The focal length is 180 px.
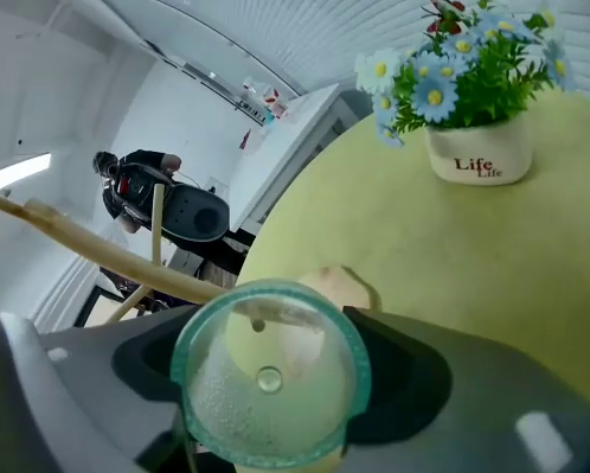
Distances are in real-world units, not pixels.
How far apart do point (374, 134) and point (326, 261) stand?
275 millimetres

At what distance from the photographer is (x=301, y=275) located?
320 mm

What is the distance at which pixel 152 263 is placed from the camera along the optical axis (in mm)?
119

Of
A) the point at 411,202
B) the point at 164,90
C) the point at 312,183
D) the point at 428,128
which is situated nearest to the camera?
the point at 428,128

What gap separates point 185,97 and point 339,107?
2.81m

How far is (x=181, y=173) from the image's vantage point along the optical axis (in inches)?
99.54

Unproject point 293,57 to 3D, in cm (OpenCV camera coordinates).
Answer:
(1.0, -67.7, 49.2)

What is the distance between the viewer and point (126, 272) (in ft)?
0.34

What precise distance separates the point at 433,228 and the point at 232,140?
3.04 meters

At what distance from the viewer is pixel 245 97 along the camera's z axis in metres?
1.39

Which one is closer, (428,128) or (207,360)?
(207,360)

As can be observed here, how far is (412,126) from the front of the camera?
14.3 centimetres

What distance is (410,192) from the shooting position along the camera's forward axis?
22.5 cm

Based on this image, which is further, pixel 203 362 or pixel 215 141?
pixel 215 141

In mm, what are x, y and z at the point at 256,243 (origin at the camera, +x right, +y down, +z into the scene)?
(-110, 21, 506)

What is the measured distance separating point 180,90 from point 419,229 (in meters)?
3.25

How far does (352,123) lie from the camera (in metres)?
0.53

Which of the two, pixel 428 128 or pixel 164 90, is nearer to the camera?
pixel 428 128

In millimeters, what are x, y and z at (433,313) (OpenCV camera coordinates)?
(140, 80, 155)

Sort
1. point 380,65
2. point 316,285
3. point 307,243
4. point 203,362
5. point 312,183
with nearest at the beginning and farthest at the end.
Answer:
point 203,362 → point 380,65 → point 316,285 → point 307,243 → point 312,183

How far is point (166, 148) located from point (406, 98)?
3265 mm

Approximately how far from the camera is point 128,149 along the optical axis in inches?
77.95

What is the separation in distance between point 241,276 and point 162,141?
3.00 meters
